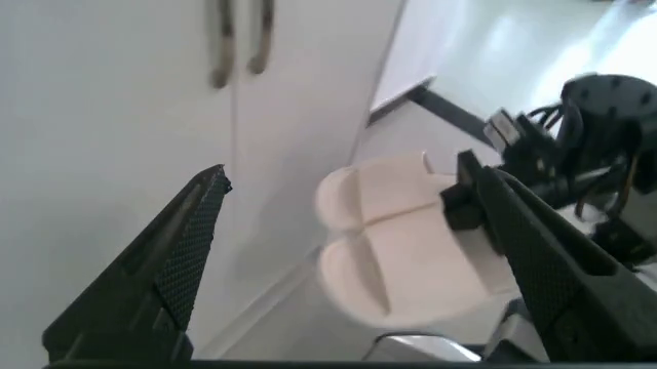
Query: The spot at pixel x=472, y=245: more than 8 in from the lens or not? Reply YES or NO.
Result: YES
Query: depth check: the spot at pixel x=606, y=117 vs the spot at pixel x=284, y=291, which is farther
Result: The spot at pixel x=284, y=291
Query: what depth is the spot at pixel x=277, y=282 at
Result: 26.4 in
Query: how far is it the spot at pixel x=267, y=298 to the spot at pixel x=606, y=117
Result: 23.0 in
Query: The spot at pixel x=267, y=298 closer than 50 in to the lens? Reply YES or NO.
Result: YES
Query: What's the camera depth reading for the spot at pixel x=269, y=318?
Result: 25.1 in
